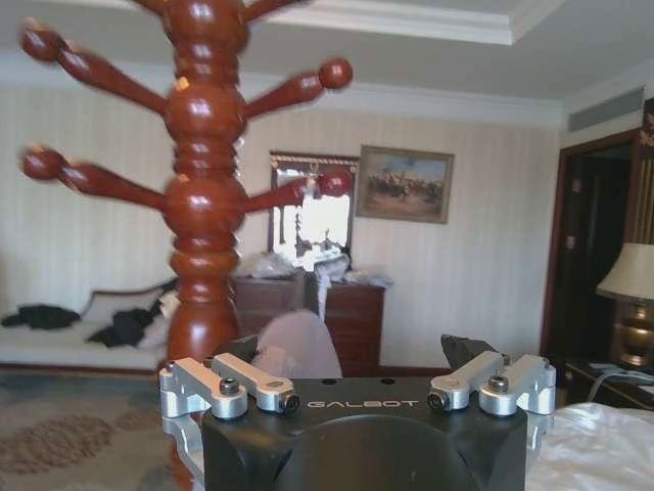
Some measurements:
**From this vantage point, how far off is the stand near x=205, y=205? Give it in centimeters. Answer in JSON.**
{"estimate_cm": 39}

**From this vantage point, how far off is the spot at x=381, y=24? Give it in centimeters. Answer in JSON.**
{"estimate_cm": 242}

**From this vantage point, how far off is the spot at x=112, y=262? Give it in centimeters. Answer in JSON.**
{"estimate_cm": 339}

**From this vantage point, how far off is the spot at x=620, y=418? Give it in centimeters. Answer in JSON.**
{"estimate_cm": 154}

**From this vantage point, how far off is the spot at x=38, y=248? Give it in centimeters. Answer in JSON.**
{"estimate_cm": 334}

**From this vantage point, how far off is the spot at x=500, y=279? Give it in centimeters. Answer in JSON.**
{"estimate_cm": 364}

